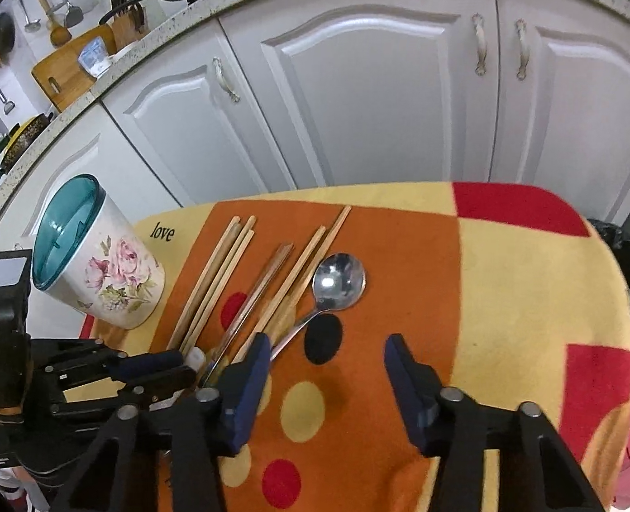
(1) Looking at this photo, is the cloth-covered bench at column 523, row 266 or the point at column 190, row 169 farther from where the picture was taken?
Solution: point at column 190, row 169
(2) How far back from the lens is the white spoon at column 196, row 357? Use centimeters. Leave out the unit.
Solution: 19.3
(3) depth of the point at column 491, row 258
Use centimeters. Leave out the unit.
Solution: 17.8
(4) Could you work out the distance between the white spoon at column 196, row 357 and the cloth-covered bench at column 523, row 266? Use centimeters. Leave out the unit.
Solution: 25.9
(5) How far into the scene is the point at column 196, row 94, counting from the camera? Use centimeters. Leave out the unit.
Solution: 48.9
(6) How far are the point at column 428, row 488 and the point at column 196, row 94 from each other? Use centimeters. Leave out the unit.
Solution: 69.1
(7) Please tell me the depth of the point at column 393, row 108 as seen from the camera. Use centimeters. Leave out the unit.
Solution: 43.5
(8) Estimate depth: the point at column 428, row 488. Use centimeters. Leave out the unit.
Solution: 10.8
